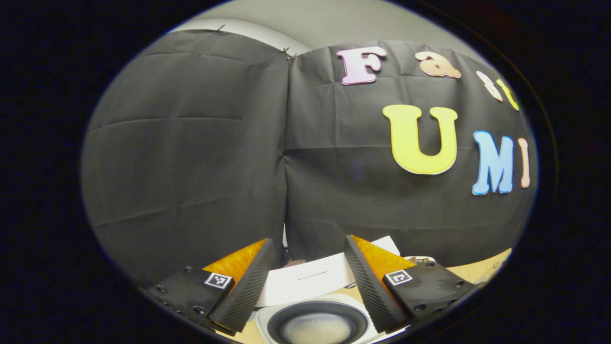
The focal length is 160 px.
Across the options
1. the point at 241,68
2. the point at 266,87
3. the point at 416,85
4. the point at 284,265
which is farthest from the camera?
the point at 284,265

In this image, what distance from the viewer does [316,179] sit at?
2.417 feet

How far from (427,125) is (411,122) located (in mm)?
76

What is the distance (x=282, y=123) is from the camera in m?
0.821

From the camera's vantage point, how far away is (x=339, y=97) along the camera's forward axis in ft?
2.171

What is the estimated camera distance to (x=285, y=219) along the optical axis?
854mm

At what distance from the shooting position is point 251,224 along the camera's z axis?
0.698 metres

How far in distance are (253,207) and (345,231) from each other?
0.470m

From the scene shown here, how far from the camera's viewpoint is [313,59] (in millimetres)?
734

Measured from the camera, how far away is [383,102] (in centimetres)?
54.9

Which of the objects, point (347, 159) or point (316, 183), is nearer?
point (347, 159)

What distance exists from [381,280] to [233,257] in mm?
113

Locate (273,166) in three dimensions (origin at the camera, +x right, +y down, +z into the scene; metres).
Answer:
(-0.168, -0.031, 0.795)

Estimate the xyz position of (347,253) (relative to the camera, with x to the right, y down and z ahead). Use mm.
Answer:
(43, 94, 131)

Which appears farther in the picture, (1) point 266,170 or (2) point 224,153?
(1) point 266,170

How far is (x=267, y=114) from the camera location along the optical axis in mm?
744

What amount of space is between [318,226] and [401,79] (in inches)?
36.87

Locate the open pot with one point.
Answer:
(317, 327)
